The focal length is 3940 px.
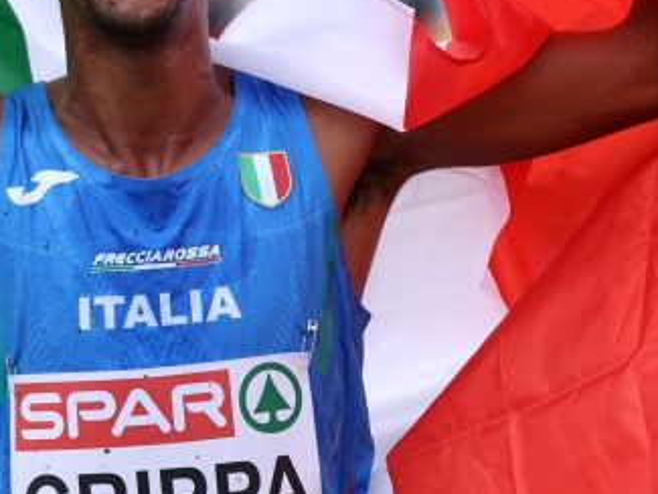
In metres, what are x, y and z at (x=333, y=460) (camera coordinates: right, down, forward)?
(0.01, 0.30, 5.49)

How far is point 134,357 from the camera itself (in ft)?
17.3

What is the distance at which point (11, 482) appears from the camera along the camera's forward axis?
210 inches

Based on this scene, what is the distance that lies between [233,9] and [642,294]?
39.8 meters

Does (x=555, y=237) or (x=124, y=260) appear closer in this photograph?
(x=124, y=260)

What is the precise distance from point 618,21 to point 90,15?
119cm

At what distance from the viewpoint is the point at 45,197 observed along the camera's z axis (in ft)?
17.7

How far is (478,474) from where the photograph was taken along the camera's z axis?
21.3 ft

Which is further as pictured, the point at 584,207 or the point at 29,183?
the point at 584,207

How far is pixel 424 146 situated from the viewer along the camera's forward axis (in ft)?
19.3

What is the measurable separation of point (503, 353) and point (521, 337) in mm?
42

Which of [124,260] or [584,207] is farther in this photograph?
[584,207]

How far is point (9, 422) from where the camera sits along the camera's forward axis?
17.6ft

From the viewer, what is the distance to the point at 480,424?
6521 mm

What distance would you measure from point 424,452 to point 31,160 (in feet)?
4.21

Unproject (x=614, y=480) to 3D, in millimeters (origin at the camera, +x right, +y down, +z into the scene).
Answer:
(455, 373, 6312)

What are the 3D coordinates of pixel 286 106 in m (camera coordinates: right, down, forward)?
(-0.06, -0.20, 5.71)

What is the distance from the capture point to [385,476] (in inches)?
257

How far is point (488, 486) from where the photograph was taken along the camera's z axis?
6.47 meters

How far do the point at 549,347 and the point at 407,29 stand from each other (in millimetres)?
660

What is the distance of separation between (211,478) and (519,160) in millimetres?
1060
